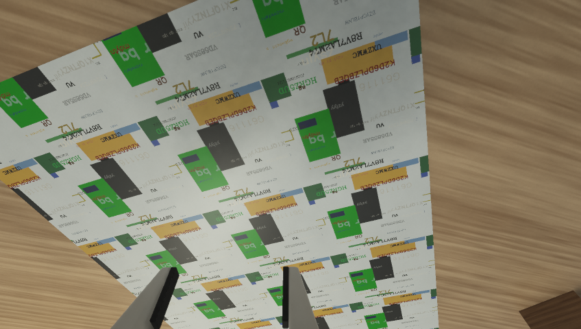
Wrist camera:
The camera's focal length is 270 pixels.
How far to the left or right of where the gripper is pointing is the block, in m? Use a full sentence. The sideways correction needed to align the end effector with the block is 0.219m right.
If the jaws kept going straight ahead, would they pass within 0.01m of the spot at pixel [262, 177]? (yes/no) no
Check whether the end effector's approach axis comes within 0.05m of the spot at pixel [412, 87]. (yes/no) no
With respect to the gripper, is the spot at pixel [9, 127] located on the left or on the right? Use a full sentence. Compared with the jaws, the spot at pixel [9, 127] is off to the left.
Side offset from my fingertips to the sheet of paper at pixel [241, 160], in m? Use a full sentence. Lining my fingers up with the sheet of paper takes a sideways move of 0.003m right.
